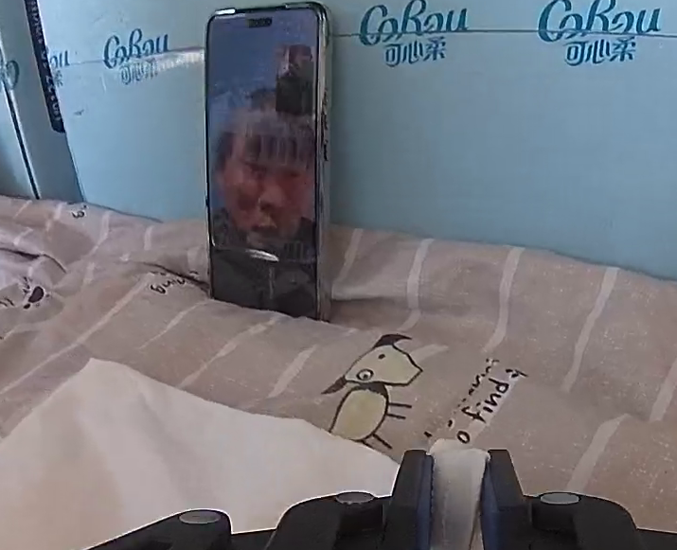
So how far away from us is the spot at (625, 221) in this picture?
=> ~32.2 cm
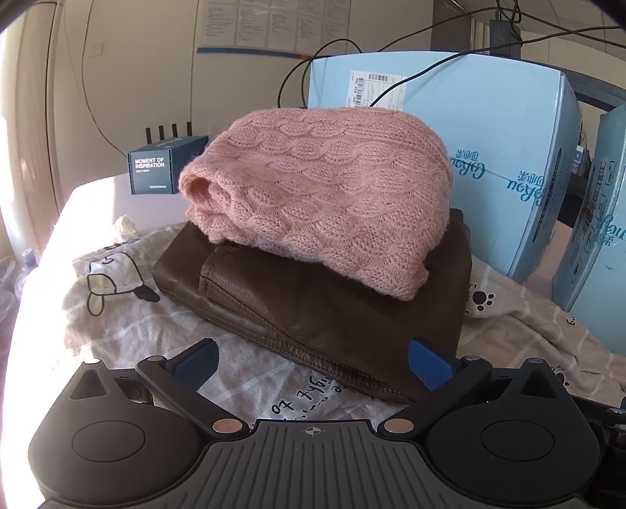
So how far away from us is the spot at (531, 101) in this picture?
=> ~20.4 cm
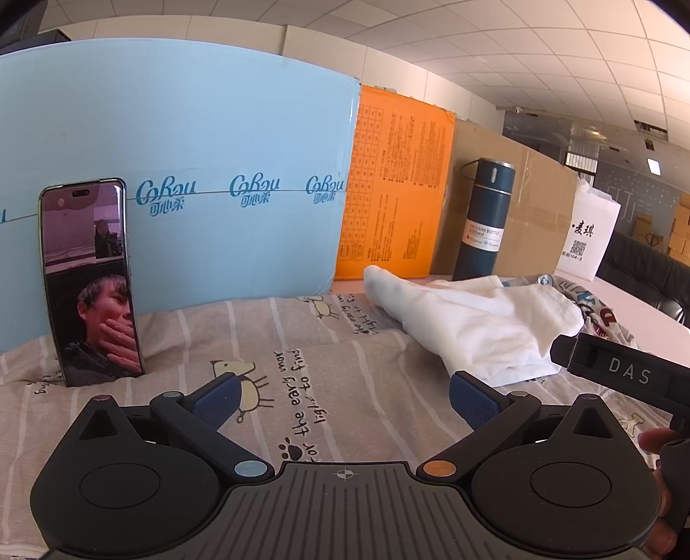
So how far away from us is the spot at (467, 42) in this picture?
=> ~273.5 cm
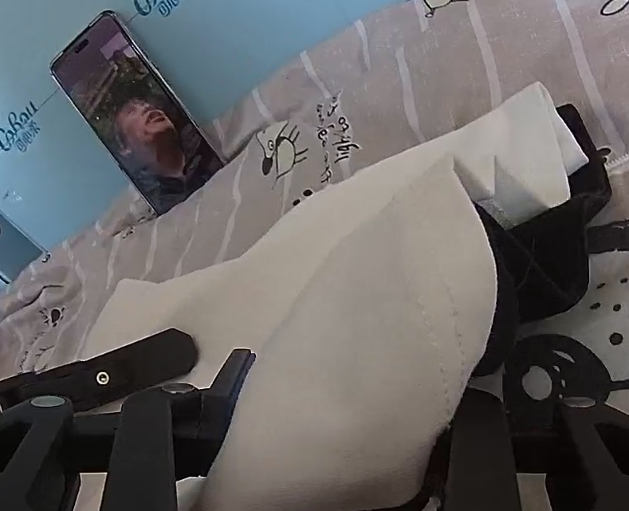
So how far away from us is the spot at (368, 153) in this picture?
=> ~30.8 cm
